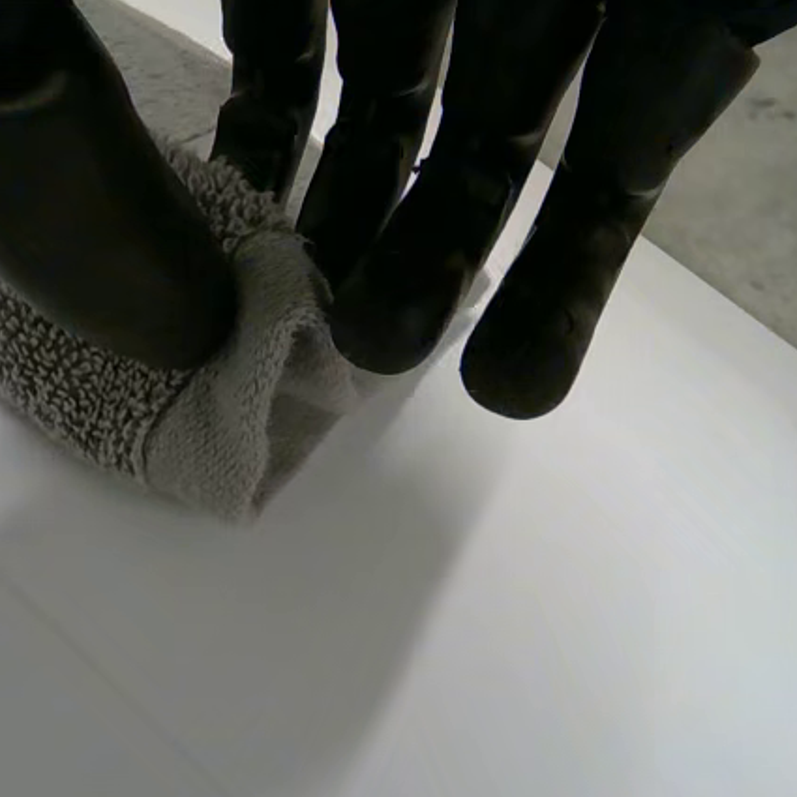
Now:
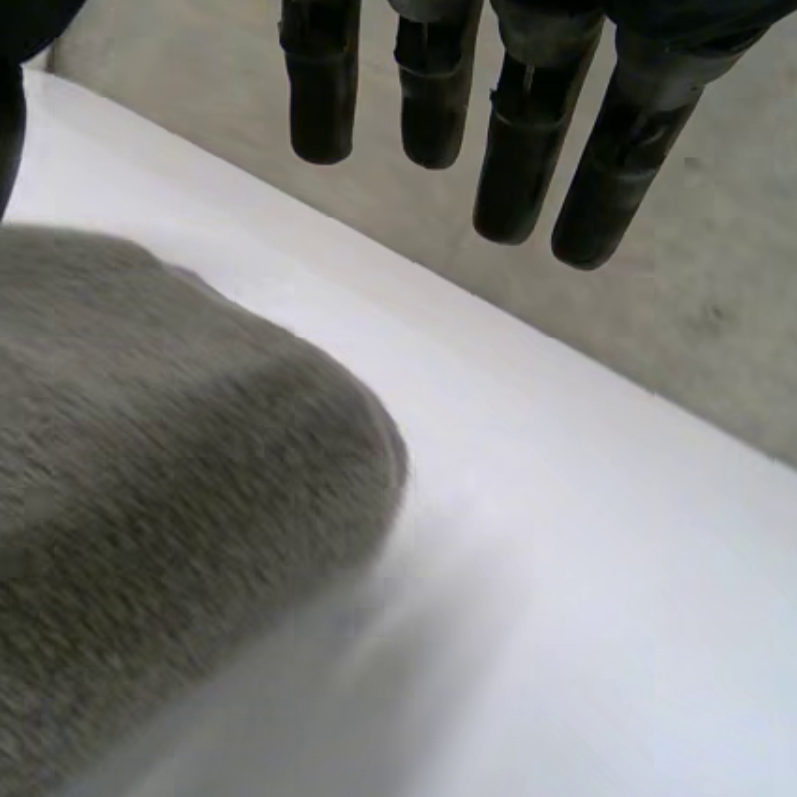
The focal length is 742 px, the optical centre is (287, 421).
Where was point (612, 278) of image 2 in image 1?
out of view
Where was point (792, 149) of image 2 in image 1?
out of view
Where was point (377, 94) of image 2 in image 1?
out of view
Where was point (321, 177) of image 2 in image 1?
out of view
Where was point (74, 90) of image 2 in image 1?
out of view
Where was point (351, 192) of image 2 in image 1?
out of view
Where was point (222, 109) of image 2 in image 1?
out of view
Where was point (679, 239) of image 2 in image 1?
out of view
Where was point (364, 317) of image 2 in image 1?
out of view
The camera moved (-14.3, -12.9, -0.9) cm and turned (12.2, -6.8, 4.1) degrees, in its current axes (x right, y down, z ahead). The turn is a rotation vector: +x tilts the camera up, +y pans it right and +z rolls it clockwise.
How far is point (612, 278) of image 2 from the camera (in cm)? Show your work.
In image 1: out of view, so can't triangulate
Depth by eye ≈ 61.1 cm
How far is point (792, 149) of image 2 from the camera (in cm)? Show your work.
In image 1: out of view, so can't triangulate
Depth by eye ≈ 52.2 cm
